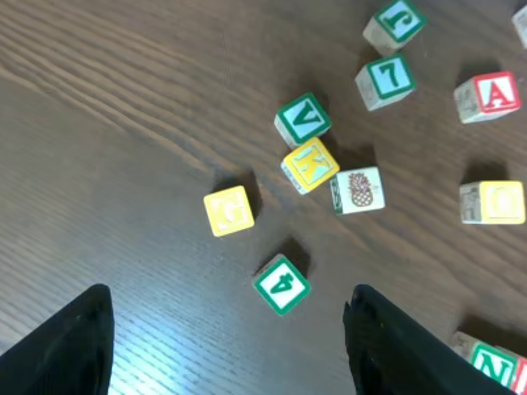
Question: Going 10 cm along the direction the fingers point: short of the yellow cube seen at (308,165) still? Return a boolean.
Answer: true

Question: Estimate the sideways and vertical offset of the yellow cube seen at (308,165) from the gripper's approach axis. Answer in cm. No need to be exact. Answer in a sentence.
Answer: In the tool frame, pointing the fingers straight at the yellow cube seen at (308,165) calls for a shift of 6 cm to the right and 7 cm down.

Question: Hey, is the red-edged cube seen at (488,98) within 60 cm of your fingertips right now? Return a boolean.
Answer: true

